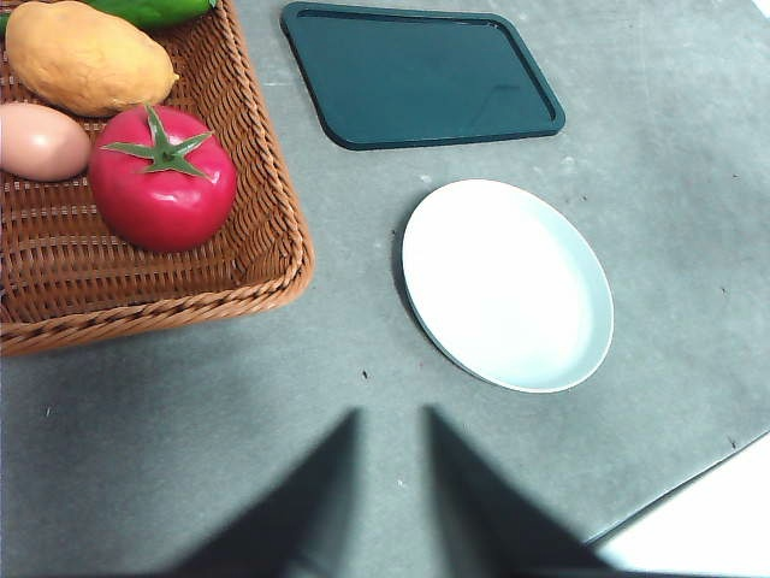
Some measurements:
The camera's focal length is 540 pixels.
The basket at pixel [271, 247] lies to the gripper's left.
I need to move sideways to line up with the egg at pixel [42, 141], and the move is 20 centimetres to the left.
The gripper's vertical error to the egg at pixel [42, 141], expressed in its own frame, is 4 centimetres up.
The egg at pixel [42, 141] has a depth from the camera of 31 centimetres.
